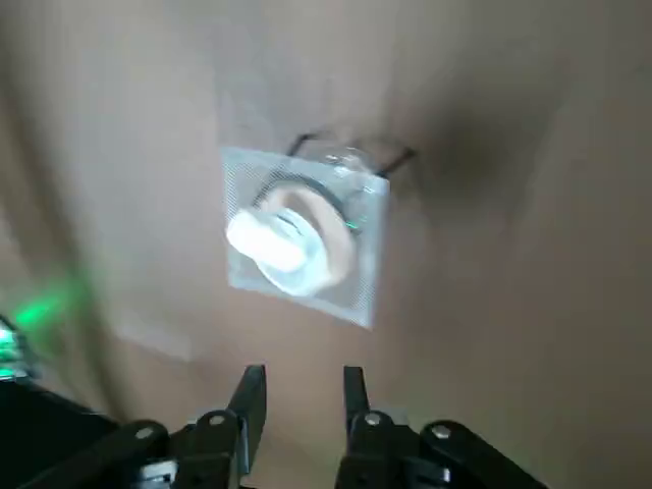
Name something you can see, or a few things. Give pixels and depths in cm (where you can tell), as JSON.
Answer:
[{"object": "square mesh", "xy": [356, 280]}, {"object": "crucible", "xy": [331, 239], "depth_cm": 28.8}]

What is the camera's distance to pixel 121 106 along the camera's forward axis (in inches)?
18.74

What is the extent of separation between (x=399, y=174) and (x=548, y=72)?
0.145 m

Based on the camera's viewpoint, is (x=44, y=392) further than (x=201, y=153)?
Yes

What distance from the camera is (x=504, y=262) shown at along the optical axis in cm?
38.7

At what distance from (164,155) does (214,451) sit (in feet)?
1.515

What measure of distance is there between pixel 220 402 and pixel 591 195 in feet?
2.104

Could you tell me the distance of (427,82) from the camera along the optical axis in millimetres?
338

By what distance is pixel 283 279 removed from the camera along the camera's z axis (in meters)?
0.299

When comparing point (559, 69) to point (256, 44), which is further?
point (256, 44)

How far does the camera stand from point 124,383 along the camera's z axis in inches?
31.62

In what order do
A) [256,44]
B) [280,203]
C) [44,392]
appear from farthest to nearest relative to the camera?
1. [44,392]
2. [256,44]
3. [280,203]

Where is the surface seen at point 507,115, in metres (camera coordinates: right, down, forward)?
(0.151, -0.109, 0.327)

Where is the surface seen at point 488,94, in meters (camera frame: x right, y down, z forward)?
(0.134, -0.126, 0.325)

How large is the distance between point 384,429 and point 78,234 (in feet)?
2.200

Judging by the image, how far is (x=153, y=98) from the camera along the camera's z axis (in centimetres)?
45.3

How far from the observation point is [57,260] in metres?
0.685

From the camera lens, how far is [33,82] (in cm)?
51.1
